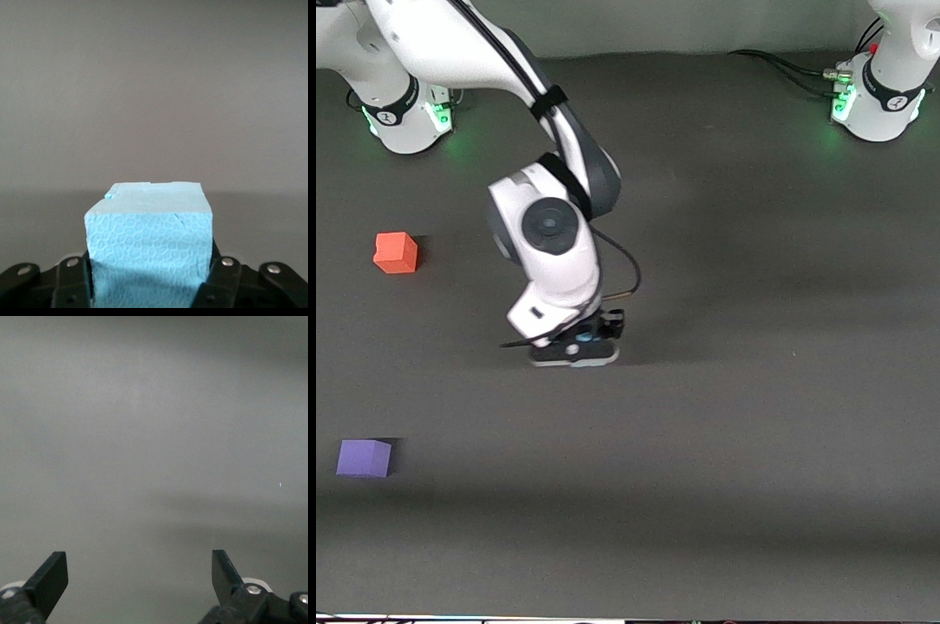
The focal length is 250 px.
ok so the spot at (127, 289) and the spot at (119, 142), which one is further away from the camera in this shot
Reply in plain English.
Between the spot at (119, 142) and the spot at (127, 289), the one that lies farther from the camera is the spot at (119, 142).
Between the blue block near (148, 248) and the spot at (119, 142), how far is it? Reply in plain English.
The vector from the spot at (119, 142) to the blue block near (148, 248) has a length of 195 mm.
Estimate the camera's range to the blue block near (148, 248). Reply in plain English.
The z-distance from the camera to the blue block near (148, 248) is 111 mm.
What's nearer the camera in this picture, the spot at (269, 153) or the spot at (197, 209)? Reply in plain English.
In this photo, of the spot at (269, 153) and the spot at (197, 209), the one closer to the camera is the spot at (197, 209).
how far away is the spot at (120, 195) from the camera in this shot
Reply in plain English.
The camera is separated from the spot at (120, 195) by 143 mm.
